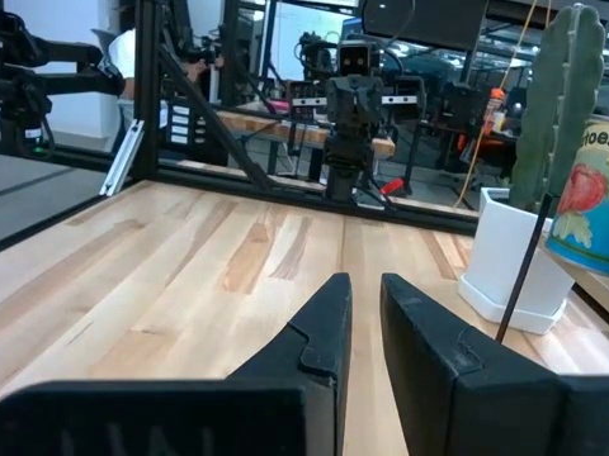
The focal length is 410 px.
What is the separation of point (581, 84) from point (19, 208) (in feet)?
2.287

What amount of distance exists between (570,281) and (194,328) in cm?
39.4

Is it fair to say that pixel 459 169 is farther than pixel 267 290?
Yes

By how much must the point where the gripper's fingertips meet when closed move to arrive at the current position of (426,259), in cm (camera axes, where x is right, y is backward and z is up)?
(16.7, -50.5, -2.9)

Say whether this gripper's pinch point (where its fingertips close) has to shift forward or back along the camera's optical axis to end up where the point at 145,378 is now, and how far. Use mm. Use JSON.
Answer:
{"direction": "forward", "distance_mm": 211}

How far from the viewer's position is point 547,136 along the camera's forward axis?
16.73 inches

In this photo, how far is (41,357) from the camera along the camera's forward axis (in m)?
0.325

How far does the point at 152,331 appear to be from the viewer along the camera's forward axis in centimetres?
37.1

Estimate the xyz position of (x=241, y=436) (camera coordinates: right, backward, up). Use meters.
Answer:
(-0.005, -0.036, -0.018)

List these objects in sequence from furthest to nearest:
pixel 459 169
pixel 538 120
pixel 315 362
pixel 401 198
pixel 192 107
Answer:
pixel 459 169 > pixel 401 198 > pixel 192 107 > pixel 538 120 > pixel 315 362

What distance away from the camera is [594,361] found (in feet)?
1.356

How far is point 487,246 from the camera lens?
465 millimetres

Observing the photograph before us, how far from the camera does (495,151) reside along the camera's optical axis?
454.8 cm

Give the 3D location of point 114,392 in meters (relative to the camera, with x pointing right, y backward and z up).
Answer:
(-0.016, -0.036, -0.014)

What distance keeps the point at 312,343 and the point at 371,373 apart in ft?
1.019

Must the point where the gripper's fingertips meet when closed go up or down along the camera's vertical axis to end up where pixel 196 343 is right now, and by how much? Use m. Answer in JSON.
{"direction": "down", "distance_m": 0.081}

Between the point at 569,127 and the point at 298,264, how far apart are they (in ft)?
1.135

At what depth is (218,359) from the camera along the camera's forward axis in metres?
0.348

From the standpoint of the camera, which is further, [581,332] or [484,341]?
[581,332]

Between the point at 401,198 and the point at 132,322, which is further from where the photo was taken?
the point at 401,198

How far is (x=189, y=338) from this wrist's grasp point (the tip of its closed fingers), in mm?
296

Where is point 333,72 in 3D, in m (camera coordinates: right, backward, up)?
(0.043, -0.603, 0.228)

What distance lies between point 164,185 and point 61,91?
0.292 metres

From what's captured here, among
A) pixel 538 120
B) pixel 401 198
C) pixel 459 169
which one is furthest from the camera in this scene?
pixel 459 169

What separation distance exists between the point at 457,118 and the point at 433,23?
3.363 ft

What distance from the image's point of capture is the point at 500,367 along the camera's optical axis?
2.32 inches

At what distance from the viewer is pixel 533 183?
444mm
